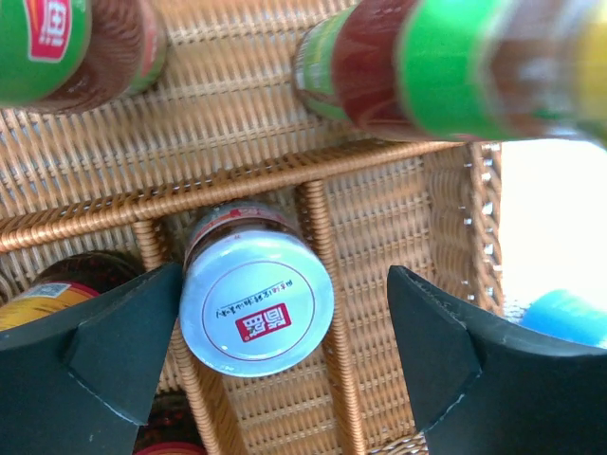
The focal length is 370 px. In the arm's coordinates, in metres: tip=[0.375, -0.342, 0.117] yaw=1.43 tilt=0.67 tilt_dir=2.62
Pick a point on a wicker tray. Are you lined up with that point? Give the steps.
Wicker tray: at (115, 175)
Spot straight below the gripper: (282, 272)
Error right in the picture ≈ -0.074 m
Error up in the picture ≈ 0.031 m
Picture right, in the arm's axes = (cos(yaw), sin(yaw)) = (cos(1.43), sin(1.43)) = (0.140, 0.990)
Picture up, in the arm's axes = (-sin(yaw), cos(yaw)) = (-0.990, 0.140)
Move = error right × picture right + error up × picture up = -0.074 × (0.140, 0.990) + 0.031 × (-0.990, 0.140) = (-0.041, -0.069) m
New position = tip + move = (0.375, -0.342) + (-0.041, -0.069) = (0.334, -0.411) m
Distance to move = √((-0.041)² + (-0.069)²) = 0.080 m
Lined up (within 0.02 m)? 0.080 ≥ 0.02, so no
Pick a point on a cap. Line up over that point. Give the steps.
Cap: at (258, 302)
Spot straight below the gripper: (282, 272)
Error right in the picture ≈ -0.012 m
Error up in the picture ≈ -0.008 m
Picture right, in the arm's axes = (cos(yaw), sin(yaw)) = (cos(1.43), sin(1.43)) = (0.140, 0.990)
Picture up, in the arm's axes = (-sin(yaw), cos(yaw)) = (-0.990, 0.140)
Move = error right × picture right + error up × picture up = -0.012 × (0.140, 0.990) + (-0.008) × (-0.990, 0.140) = (0.006, -0.013) m
New position = tip + move = (0.375, -0.342) + (0.006, -0.013) = (0.381, -0.355) m
Distance to move = √(0.006² + (-0.013)²) = 0.014 m
Lined up before moving (within 0.02 m)? 0.014 < 0.02, so yes
